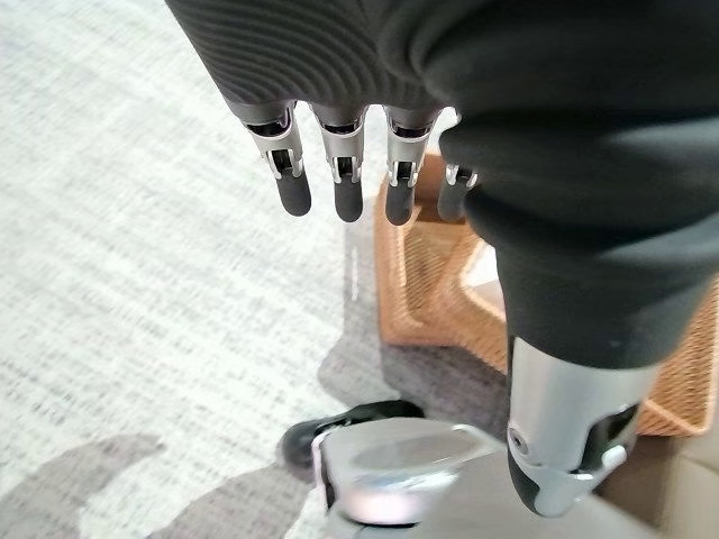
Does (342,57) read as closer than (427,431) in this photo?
Yes

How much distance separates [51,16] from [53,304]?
0.536 m

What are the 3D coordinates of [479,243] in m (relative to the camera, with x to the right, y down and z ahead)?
(0.114, -0.046, 0.351)

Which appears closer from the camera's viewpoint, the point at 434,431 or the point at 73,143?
the point at 434,431

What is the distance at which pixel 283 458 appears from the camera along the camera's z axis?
450mm

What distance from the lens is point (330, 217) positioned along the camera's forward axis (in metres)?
0.582

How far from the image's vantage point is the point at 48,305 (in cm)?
45.6

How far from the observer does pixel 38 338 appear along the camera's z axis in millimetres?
441

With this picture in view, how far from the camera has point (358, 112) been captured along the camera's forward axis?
12.6cm

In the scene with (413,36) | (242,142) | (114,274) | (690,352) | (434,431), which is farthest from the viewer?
(242,142)

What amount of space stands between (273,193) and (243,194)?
0.048m

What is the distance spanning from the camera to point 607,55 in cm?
4.1

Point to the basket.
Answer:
[431, 302]

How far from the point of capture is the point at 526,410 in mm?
76

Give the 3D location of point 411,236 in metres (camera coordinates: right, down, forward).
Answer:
(0.076, -0.089, 0.583)

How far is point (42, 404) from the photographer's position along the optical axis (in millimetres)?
419

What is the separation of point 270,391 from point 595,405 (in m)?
0.458

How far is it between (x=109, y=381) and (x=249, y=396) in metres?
0.174
